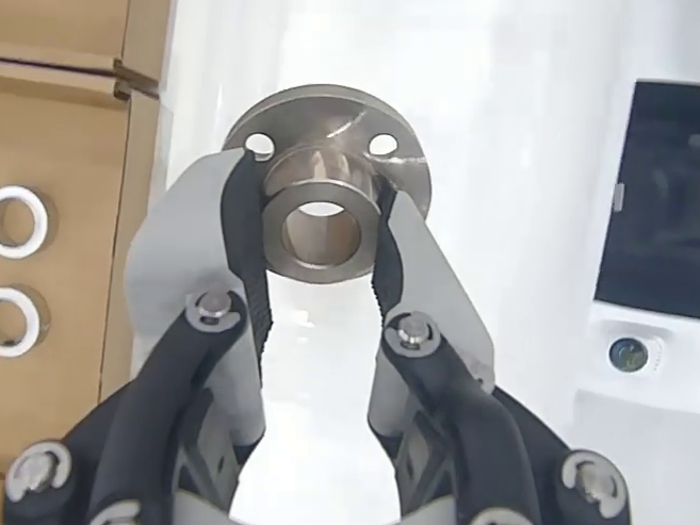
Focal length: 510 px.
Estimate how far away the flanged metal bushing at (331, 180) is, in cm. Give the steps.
Real size ≈ 4.1 cm
Edges: (264, 205), (420, 148)
Size in pixels = √((420 − 264)² + (205 − 148)²) = 166 px
Distance = focal length × real size / size in pixels = 510 × 4.1 / 166 = 12.6 cm
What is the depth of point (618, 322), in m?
0.655
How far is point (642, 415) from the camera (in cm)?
97.5
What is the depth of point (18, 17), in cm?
35.0
